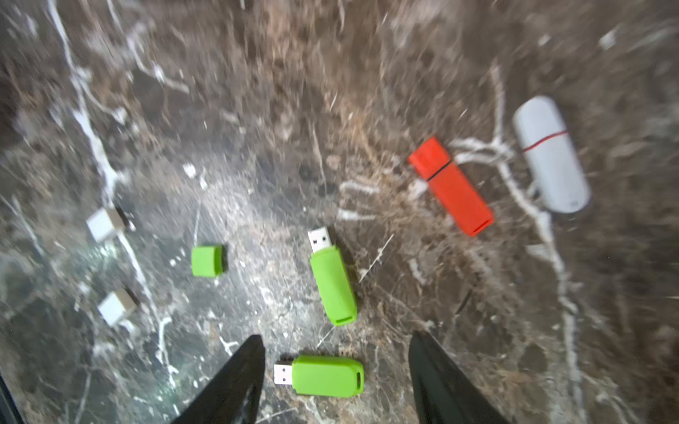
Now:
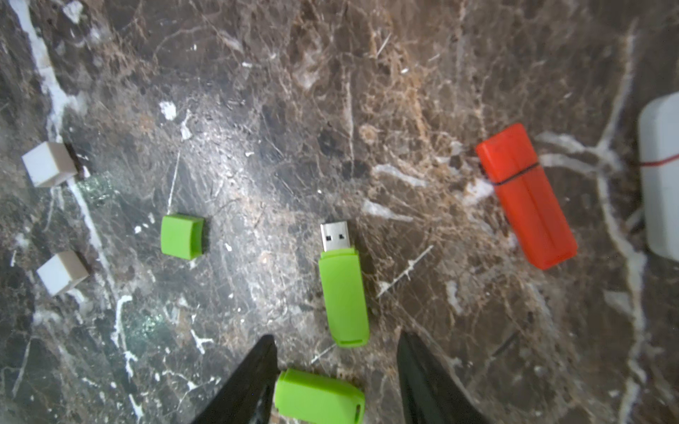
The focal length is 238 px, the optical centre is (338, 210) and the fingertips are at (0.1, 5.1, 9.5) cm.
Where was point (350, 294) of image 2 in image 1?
[336, 281]
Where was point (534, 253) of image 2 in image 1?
[464, 225]
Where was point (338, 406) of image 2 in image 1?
[343, 377]
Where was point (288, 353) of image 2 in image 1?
[299, 342]
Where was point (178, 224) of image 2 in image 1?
[203, 251]
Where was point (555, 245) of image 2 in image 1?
[476, 216]
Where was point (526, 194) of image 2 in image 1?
[448, 184]
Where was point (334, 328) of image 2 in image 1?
[329, 312]
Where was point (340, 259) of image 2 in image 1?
[325, 256]
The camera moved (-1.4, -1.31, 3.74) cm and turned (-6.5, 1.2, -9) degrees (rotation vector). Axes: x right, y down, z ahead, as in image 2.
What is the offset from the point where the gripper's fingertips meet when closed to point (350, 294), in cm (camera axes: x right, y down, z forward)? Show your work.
Match in image 1: (336, 281)
Lens distortion: small
Without the rotation = (336, 281) rotated by (6.5, -1.2, 9) degrees = (322, 251)
Disparity in y = 251 - 294 = -43 px
Pixels from centre = 251 - 210 = 41 px
Depth = (focal length × move down - pixels from centre × move ahead) / disparity = (238 × (-1.31) - 41 × 3.74) / (-43) = (-311.78 - 153.34) / (-43) = -465.12 / (-43) = 10.8 cm
Right of the camera ≈ 0.5 cm
Down from the camera ≈ 3.5 cm
Offset = (right, down, depth) - fingertips = (0.5, 3.5, 10.8) - (0.1, 5.1, 9.5) = (0.4, -1.6, 1.3) cm
Between the fingers? no
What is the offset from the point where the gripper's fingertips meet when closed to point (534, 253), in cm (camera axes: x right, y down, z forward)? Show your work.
Match in image 1: (464, 225)
Lens distortion: small
Without the rotation = (464, 225) rotated by (6.5, -1.2, 9) degrees = (455, 217)
Disparity in x = 455 - 534 = -79 px
Pixels from centre = 455 - 338 = 117 px
Depth = (focal length × move right - pixels from centre × move ahead) / disparity = (238 × (-1.4) - 117 × 3.74) / (-79) = (-333.2 - 437.58) / (-79) = -770.78 / (-79) = 9.8 cm
Right of the camera ≈ 8.0 cm
Down from the camera ≈ 1.6 cm
Offset = (right, down, depth) - fingertips = (8.0, 1.6, 9.8) - (0.1, 5.1, 9.5) = (7.9, -3.5, 0.3) cm
Between the fingers? no
